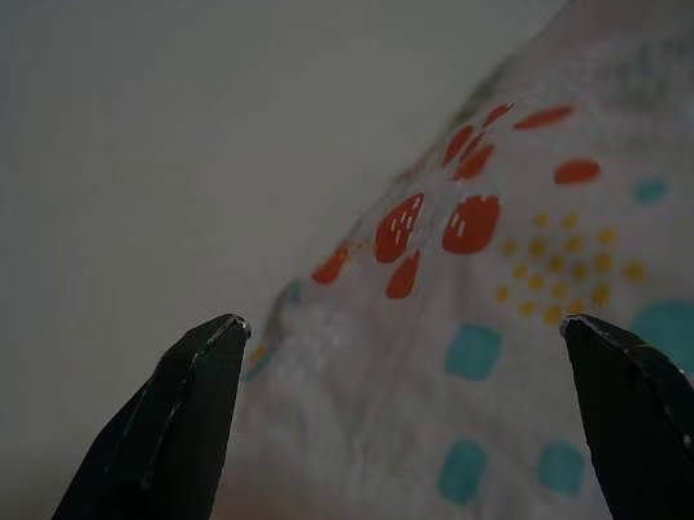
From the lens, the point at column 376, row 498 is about 206 millimetres away.
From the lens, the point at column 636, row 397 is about 83 millimetres away.
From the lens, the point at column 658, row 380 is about 79 millimetres away.
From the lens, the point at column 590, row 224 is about 230 millimetres away.
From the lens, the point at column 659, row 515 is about 74 millimetres away.
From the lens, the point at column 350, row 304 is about 275 millimetres away.
